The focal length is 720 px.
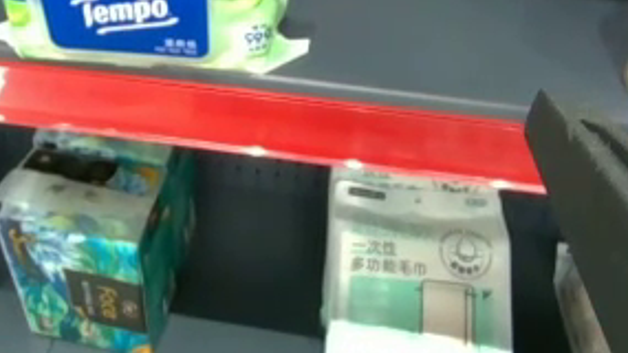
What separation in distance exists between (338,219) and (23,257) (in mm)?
315

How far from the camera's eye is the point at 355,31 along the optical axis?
1.542ft

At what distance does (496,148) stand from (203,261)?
46.2cm

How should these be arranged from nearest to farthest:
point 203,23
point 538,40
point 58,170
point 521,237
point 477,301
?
point 203,23 → point 538,40 → point 58,170 → point 477,301 → point 521,237

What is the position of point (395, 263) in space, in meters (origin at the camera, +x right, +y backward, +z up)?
(0.077, -0.740, -0.085)

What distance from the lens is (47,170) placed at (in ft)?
2.009

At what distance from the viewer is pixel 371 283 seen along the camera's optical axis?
72.6cm

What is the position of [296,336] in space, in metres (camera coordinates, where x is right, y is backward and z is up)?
(-0.020, -0.764, -0.164)

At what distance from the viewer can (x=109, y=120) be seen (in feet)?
1.379

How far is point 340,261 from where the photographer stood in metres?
0.737

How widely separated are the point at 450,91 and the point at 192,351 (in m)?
0.416

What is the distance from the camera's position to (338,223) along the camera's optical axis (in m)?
0.759

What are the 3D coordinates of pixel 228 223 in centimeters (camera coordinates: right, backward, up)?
(-10.2, -85.8, -5.6)

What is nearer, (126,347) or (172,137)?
(172,137)

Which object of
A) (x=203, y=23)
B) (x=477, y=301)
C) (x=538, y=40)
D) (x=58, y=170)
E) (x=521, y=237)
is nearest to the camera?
(x=203, y=23)

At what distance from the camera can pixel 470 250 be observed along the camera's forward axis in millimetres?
753

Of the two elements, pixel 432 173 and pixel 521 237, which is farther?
pixel 521 237

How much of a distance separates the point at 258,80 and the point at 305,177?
462 millimetres

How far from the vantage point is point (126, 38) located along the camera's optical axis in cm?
39.8

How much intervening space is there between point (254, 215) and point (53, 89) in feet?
1.564

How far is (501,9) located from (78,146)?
37.0 cm

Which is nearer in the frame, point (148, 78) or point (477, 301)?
point (148, 78)

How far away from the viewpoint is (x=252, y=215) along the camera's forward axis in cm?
87.4
